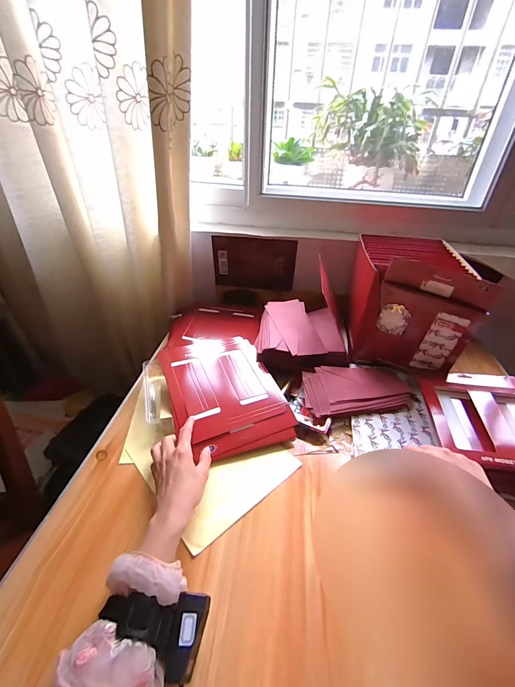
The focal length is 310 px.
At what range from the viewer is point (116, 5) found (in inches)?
21.55

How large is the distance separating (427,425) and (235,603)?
439mm

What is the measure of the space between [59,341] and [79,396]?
216mm

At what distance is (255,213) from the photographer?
2.886 feet

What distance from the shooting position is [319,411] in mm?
599

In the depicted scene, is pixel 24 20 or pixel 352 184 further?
pixel 352 184

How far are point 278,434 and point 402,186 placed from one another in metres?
1.054

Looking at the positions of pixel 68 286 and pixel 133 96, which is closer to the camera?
pixel 133 96

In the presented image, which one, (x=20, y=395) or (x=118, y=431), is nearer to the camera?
(x=118, y=431)

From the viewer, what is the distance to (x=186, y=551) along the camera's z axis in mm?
418

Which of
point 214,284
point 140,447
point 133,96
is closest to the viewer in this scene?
point 140,447

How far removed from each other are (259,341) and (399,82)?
3.708 ft

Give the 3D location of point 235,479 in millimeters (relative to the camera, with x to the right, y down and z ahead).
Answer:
(-35, 219, 507)

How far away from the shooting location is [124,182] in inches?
28.02

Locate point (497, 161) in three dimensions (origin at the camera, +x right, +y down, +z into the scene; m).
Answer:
(0.568, -0.430, 0.744)

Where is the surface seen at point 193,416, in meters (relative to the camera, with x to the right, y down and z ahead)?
(-0.113, 0.128, 0.551)

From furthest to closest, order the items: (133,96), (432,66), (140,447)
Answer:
(432,66) > (133,96) > (140,447)

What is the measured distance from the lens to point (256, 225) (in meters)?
0.900

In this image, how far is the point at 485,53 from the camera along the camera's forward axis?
1068 millimetres

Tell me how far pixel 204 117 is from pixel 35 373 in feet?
3.700

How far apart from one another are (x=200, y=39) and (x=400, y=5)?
66.8 cm

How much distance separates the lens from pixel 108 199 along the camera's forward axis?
78.8 cm

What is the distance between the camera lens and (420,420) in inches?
23.78
